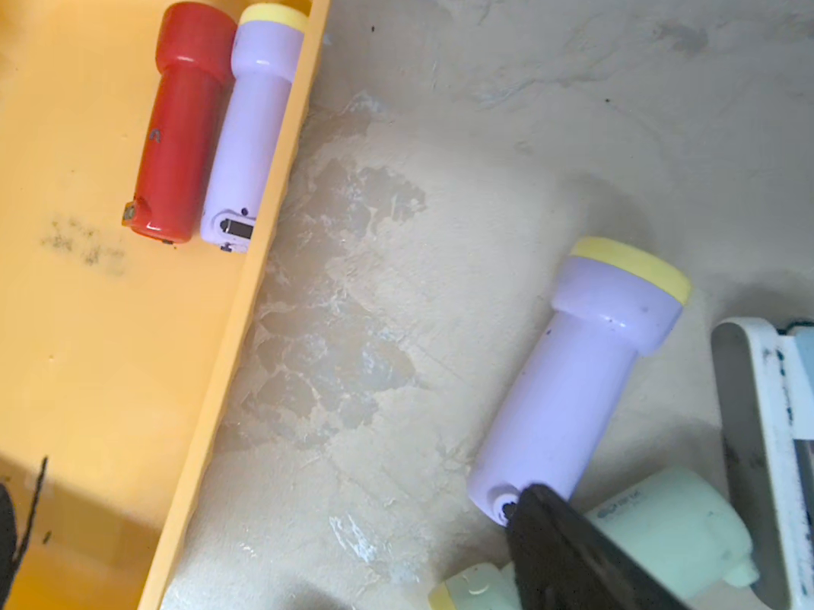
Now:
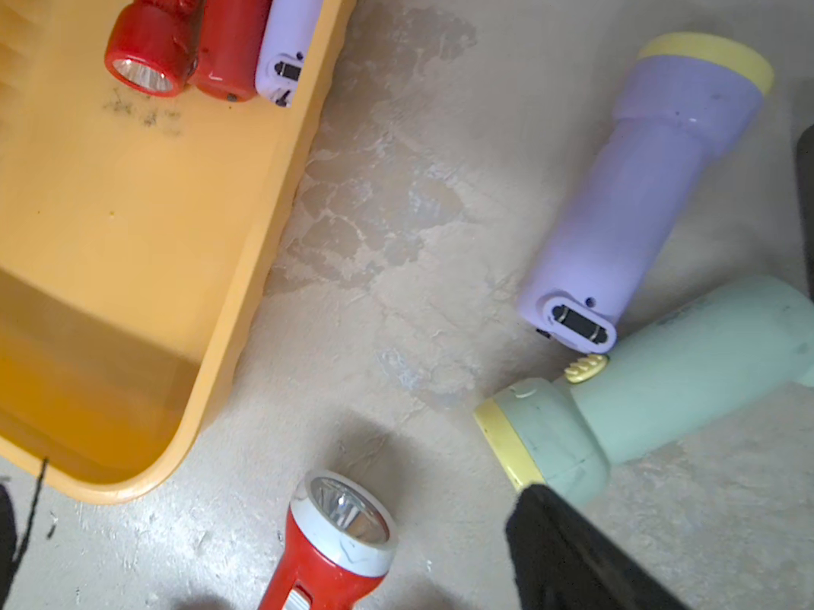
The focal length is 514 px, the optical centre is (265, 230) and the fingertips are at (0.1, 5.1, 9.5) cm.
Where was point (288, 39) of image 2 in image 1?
[233, 194]
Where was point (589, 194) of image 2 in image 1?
[532, 384]
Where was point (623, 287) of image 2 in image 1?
[567, 482]
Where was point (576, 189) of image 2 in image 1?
[520, 369]
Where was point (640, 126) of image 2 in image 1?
[577, 324]
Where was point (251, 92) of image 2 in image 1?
[195, 242]
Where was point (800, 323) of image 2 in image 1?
[723, 529]
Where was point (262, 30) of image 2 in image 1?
[205, 183]
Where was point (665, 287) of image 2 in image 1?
[605, 465]
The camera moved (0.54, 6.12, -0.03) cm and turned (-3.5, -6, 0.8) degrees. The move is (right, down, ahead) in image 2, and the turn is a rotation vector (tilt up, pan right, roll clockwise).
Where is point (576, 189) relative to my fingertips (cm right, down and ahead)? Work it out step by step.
Match in image 1: (520, 369)
Lens distortion: small, but non-square pixels can throw off triangulation
Estimated depth ~ 24.0 cm
Right of the camera = (x - centre x) * depth / focal length = (576 - 265) * 24.0 / 514 = 14.5 cm
Down from the camera = (y - centre y) * depth / focal length = (189 - 230) * 24.0 / 514 = -1.9 cm
Offset = (right, down, depth) - fingertips = (14.5, -1.9, 24.0) - (0.1, 5.1, 9.5) = (14.4, -7.0, 14.5) cm
Between the fingers? no
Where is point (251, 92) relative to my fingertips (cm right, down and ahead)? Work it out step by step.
Match in image 1: (195, 242)
Lens distortion: small, but non-square pixels can throw off triangulation
Estimated depth ~ 29.0 cm
Right of the camera ~ -0.8 cm
Down from the camera ~ -7.2 cm
Offset = (right, down, depth) - fingertips = (-0.8, -7.2, 29.0) - (0.1, 5.1, 9.5) = (-0.9, -12.3, 19.5) cm
Between the fingers? no
